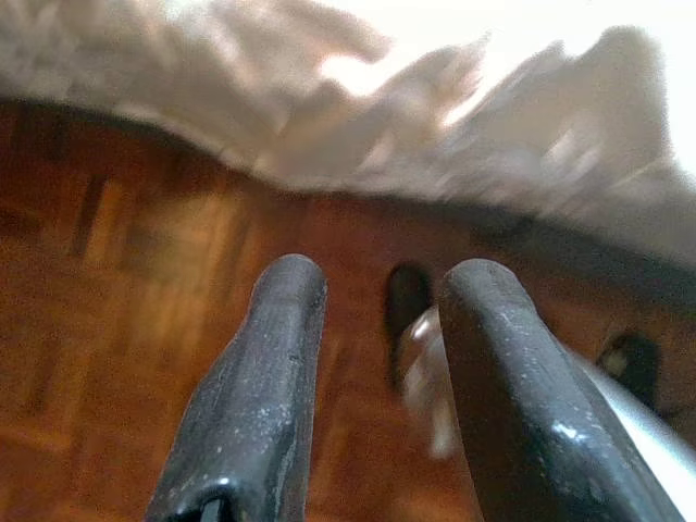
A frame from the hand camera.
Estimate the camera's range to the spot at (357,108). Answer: 24cm
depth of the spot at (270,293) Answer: 8cm
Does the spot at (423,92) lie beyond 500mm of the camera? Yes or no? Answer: no
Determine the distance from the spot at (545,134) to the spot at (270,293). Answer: 21cm
